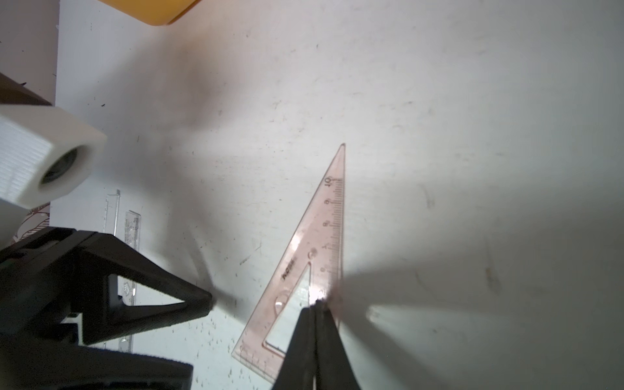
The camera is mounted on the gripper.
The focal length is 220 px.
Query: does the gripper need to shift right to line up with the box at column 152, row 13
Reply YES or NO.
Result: NO.
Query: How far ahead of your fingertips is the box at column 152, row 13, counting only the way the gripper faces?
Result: I'd say 15.1cm.
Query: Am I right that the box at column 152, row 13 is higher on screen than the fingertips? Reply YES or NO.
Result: YES.
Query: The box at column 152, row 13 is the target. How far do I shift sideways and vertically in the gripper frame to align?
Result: Go 12.8cm to the left and 12.9cm up.
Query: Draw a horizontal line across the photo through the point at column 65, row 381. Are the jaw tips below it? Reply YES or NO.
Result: NO.
